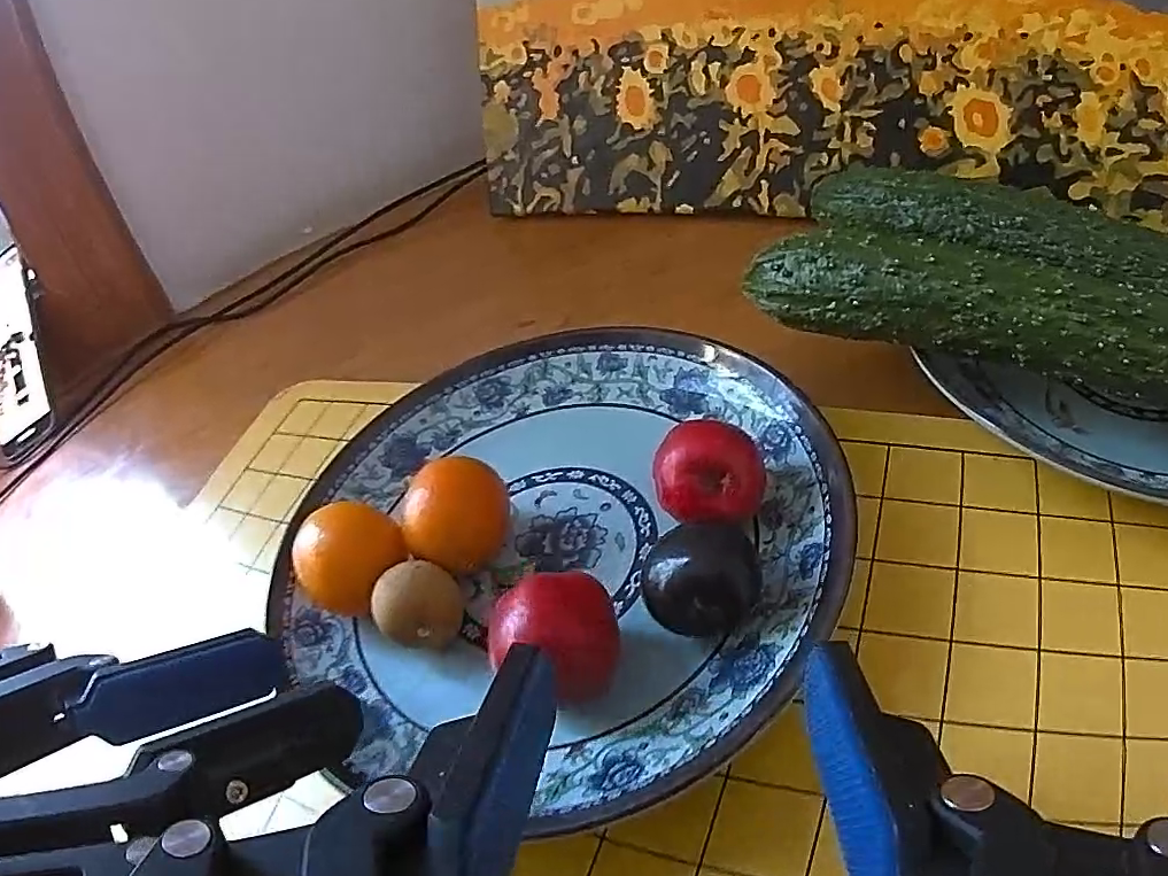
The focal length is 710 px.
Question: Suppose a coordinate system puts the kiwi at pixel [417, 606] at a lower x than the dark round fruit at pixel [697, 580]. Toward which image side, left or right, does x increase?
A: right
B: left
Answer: A: right

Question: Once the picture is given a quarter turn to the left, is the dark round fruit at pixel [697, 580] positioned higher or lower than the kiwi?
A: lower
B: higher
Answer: B: higher

